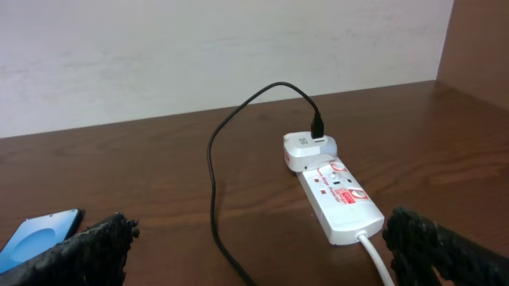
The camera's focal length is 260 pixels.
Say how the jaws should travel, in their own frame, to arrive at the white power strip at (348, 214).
You'd move 10.4 cm to the right, 11.6 cm down and 14.9 cm forward.
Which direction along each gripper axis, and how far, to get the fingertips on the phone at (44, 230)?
Measured from the fingertips in the end effector's frame, the phone at (44, 230) lies 26.3 cm to the left, 16.5 cm down and 17.3 cm forward.
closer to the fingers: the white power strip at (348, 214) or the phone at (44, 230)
Looks like the white power strip.
